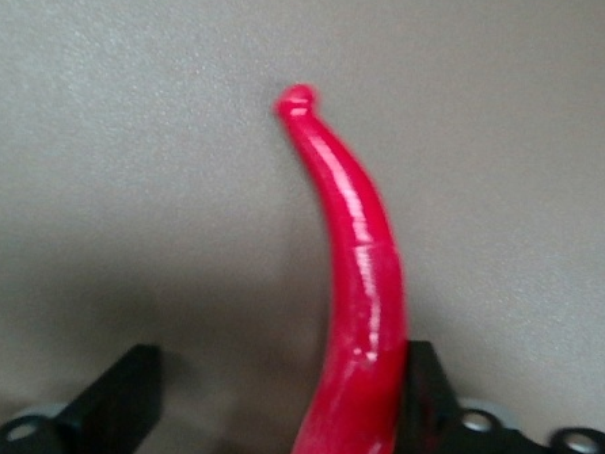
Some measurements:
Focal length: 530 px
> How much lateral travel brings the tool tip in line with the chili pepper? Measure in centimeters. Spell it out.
right: two centimetres
